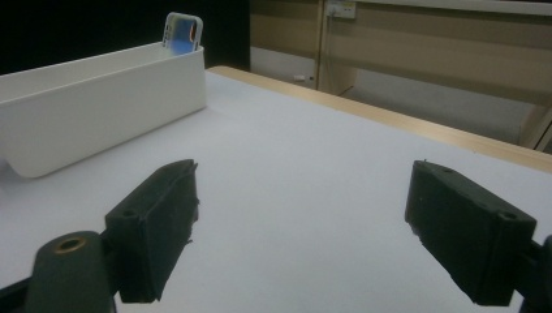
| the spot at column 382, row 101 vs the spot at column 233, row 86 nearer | The spot at column 233, row 86 |
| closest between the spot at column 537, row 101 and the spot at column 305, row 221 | The spot at column 305, row 221 |
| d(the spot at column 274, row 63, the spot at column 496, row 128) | 1.88 m |
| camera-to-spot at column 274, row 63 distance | 2.78 m |
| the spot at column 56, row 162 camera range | 0.33 m |
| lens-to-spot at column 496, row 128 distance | 1.85 m |
